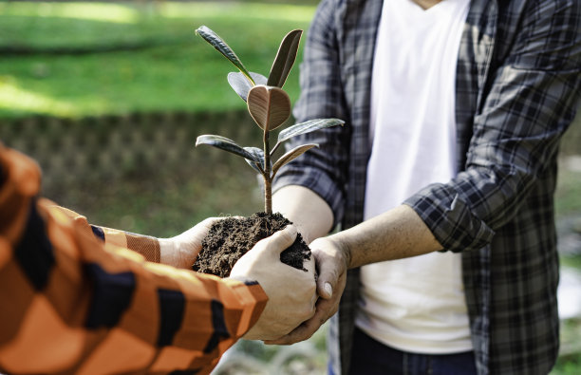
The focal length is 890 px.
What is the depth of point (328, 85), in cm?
130.5
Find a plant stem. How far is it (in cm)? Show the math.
Location: (267, 176)
Edges: (266, 130), (268, 213)
Apparent size = sqrt((268 - 266)^2 + (213 - 130)^2) = 83 px
Real size ≈ 10.2 cm
Distance = focal length * real size / apparent size = 890 * 10.2 / 83 = 109.4 cm
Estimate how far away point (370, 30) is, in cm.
129.4
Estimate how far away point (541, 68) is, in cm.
117.1
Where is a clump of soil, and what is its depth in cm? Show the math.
Location: (243, 240)
Edges: (201, 250), (300, 235)
Apparent size = sqrt((300 - 201)^2 + (250 - 235)^2) = 100 px
Real size ≈ 11.8 cm
Distance = focal length * real size / apparent size = 890 * 11.8 / 100 = 105.0 cm
